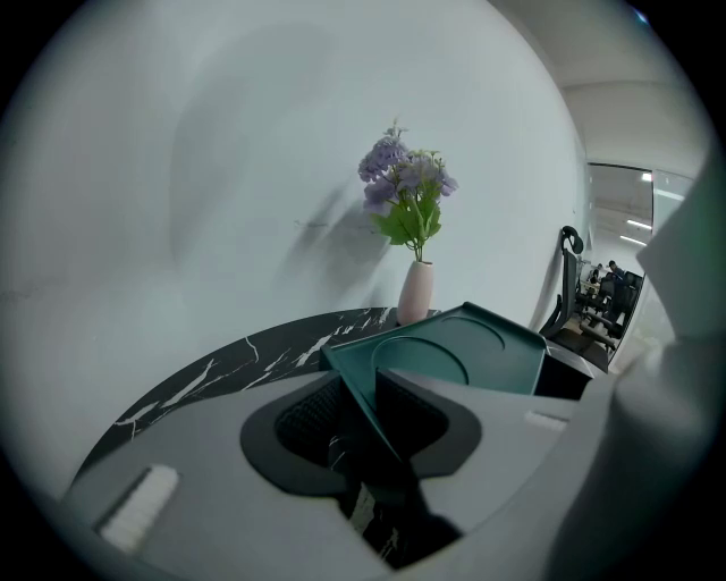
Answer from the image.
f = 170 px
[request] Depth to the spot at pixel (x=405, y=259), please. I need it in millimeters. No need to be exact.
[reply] ~375 mm.
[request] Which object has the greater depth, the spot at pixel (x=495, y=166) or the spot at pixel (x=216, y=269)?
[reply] The spot at pixel (x=495, y=166).
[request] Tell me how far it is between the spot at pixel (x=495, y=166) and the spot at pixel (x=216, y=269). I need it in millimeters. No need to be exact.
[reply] ~753 mm.
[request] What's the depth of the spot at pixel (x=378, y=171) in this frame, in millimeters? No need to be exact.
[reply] ~193 mm.
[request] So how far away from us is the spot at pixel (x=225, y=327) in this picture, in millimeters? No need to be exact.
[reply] ~284 mm.
